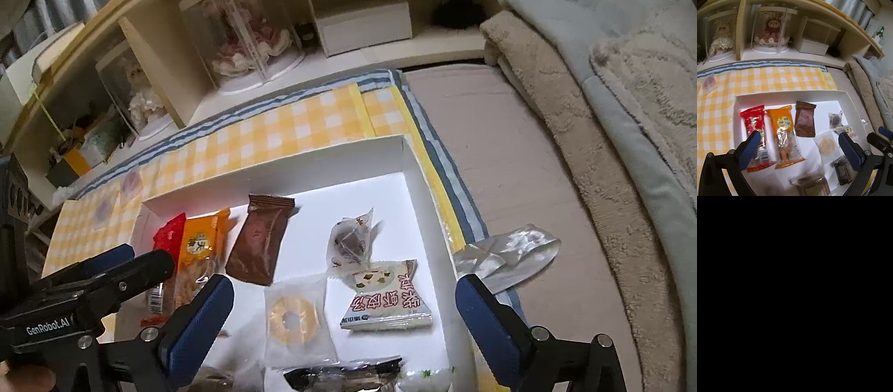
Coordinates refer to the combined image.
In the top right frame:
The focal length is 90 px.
The white tray @ column 847, row 105 and pixel column 744, row 99 are 10.7 inches apart.
The distance between the lens and the white tray @ column 847, row 105 is 10.2 inches.
Pixel column 826, row 148 lies at roughly 7.2 inches from the camera.
Pixel column 832, row 101 appears at a camera distance of 10.9 inches.
